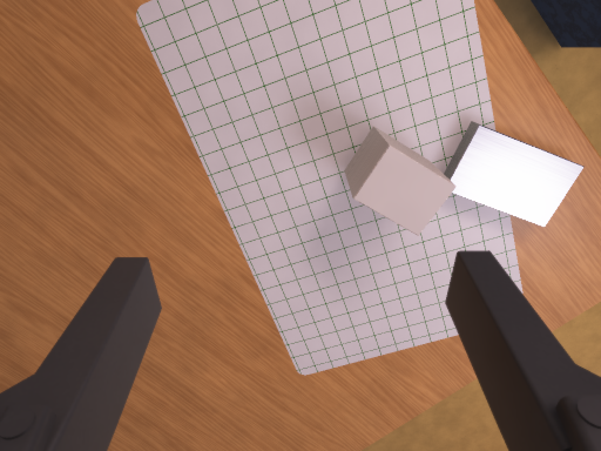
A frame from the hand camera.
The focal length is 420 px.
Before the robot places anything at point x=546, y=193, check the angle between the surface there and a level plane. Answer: ~0 deg
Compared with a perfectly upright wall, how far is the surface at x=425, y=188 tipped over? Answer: ~90 deg
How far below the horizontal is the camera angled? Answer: ~67 deg
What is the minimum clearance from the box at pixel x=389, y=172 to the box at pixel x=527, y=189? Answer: ~2.2 centimetres
